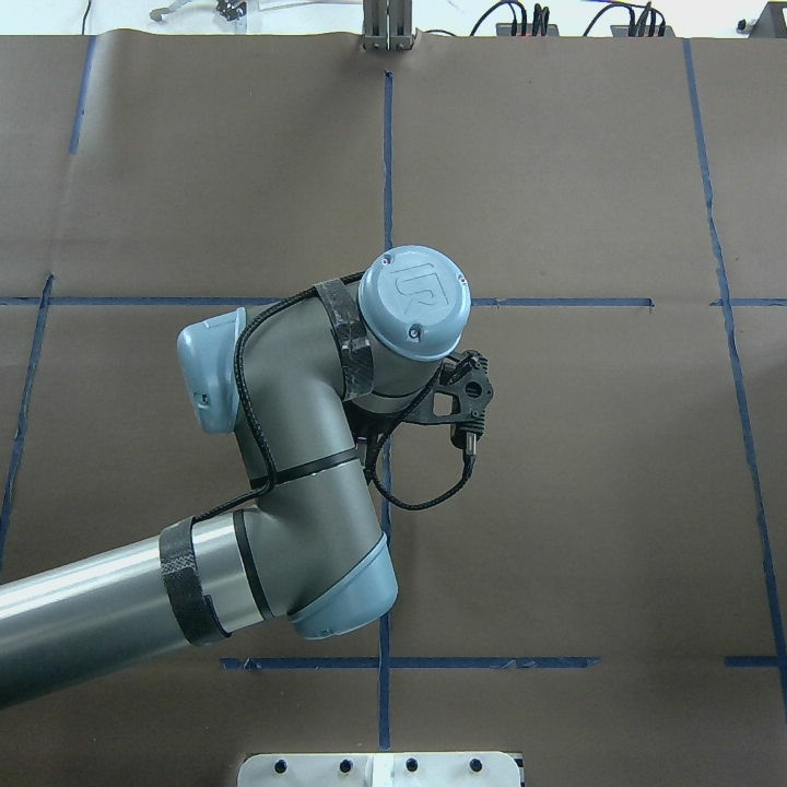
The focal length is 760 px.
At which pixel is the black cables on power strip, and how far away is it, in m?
(653, 24), 1.131 m
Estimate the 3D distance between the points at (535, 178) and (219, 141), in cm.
40.6
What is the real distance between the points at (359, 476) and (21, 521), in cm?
47.8
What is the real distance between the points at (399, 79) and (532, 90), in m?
0.178
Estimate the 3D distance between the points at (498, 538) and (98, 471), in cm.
43.4
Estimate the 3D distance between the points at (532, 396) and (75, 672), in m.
0.546
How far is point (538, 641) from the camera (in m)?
0.765
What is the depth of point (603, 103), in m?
1.001
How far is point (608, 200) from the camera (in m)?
0.951
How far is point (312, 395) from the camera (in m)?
0.494
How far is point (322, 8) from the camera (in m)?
1.200
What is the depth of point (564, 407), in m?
0.855
